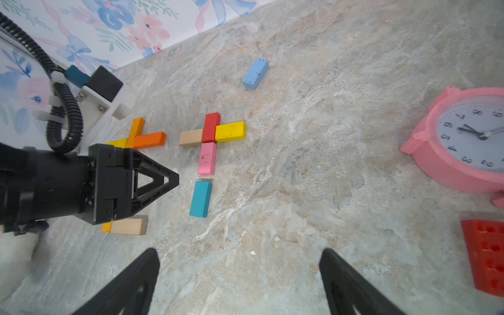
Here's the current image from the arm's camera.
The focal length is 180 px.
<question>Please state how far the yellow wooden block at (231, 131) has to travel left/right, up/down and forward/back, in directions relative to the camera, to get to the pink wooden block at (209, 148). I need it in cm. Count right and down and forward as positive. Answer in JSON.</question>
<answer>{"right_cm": -4.6, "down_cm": 2.9, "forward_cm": 0.8}</answer>
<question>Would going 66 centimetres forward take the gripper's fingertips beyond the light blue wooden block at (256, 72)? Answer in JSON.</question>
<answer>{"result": true}</answer>
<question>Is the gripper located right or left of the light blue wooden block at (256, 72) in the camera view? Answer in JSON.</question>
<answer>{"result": "left"}</answer>
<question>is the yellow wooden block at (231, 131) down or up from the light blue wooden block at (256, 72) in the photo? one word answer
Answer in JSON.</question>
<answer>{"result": "down"}</answer>
